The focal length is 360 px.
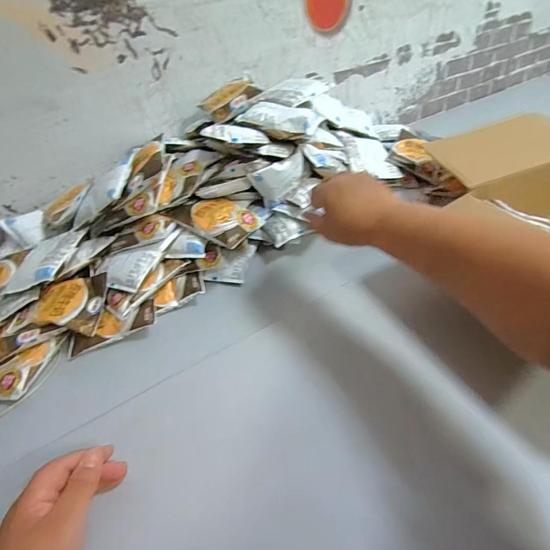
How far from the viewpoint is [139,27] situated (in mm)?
609

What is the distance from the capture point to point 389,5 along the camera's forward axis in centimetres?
84.7

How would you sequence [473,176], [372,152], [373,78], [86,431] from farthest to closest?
[373,78]
[473,176]
[372,152]
[86,431]

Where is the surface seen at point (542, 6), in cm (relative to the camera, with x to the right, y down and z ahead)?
(83.7, -84.2, 113.5)

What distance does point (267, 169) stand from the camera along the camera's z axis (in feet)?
1.852

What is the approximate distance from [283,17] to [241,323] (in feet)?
2.050

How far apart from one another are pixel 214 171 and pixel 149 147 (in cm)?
10.1

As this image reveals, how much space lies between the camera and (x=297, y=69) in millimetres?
808

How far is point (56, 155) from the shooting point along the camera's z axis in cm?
63.5

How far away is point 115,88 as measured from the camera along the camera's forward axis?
634 mm

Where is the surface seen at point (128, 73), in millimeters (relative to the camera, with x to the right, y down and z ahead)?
(-257, -353, 634)

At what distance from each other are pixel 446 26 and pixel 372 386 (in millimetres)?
1014

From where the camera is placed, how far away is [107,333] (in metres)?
0.507

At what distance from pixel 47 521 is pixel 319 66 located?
909 millimetres

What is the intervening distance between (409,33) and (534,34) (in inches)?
23.66

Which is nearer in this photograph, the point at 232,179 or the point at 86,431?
the point at 86,431

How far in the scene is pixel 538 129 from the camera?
2.203 ft

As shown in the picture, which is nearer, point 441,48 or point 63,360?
point 63,360

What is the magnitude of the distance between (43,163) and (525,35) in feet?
4.714

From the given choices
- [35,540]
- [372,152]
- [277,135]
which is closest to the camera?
[35,540]

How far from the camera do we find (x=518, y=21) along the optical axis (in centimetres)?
110.8

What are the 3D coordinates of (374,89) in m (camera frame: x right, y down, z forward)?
(0.258, -0.483, 0.944)

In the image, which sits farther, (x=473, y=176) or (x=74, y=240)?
(x=473, y=176)
